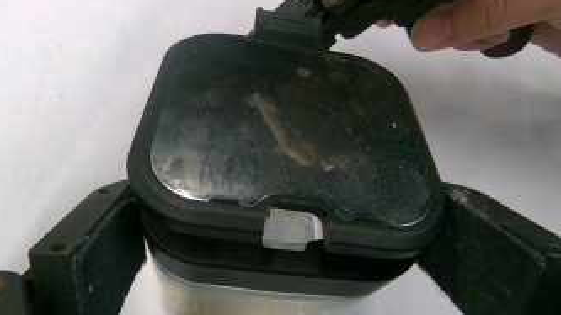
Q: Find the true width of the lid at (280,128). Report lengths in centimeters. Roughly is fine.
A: 7 cm
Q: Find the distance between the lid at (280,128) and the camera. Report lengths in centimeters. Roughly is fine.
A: 9 cm
